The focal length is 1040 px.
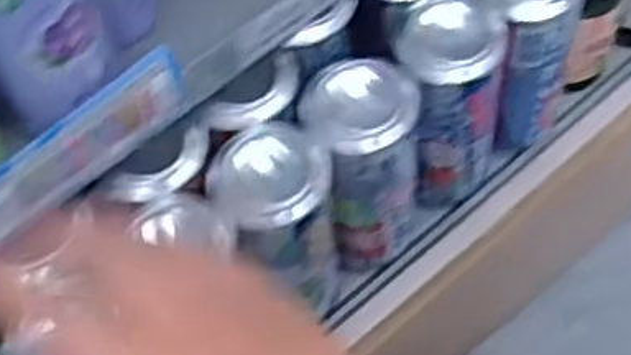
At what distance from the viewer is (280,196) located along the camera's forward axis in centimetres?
56.8

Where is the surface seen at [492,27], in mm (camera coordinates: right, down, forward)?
(106, -90, 615)

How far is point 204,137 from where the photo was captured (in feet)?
1.946

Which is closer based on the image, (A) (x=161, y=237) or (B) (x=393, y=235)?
(A) (x=161, y=237)

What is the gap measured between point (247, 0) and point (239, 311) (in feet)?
0.961

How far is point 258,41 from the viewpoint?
0.585 m

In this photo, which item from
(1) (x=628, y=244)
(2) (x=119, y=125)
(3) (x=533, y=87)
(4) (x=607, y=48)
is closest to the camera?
(2) (x=119, y=125)

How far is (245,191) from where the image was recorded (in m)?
0.561

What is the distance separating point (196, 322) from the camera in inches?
14.45

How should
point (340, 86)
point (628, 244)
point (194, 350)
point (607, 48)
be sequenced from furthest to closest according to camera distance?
1. point (628, 244)
2. point (607, 48)
3. point (340, 86)
4. point (194, 350)

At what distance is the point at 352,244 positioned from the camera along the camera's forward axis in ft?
2.295

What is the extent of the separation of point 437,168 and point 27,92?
307 mm

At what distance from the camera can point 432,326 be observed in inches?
45.13

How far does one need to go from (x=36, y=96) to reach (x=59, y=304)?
0.106 meters

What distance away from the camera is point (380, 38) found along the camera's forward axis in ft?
2.122

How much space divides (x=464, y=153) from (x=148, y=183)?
0.697 feet

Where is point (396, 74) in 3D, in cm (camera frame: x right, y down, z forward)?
(4.8, -6.0, 60.8)

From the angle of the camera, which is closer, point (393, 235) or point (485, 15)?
point (485, 15)

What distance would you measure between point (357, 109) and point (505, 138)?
0.200m

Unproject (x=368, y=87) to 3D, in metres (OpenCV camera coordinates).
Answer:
(0.030, -0.050, 0.580)

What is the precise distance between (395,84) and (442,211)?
0.543 feet

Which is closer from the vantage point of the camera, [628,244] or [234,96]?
[234,96]

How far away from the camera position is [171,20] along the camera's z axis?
0.606 m
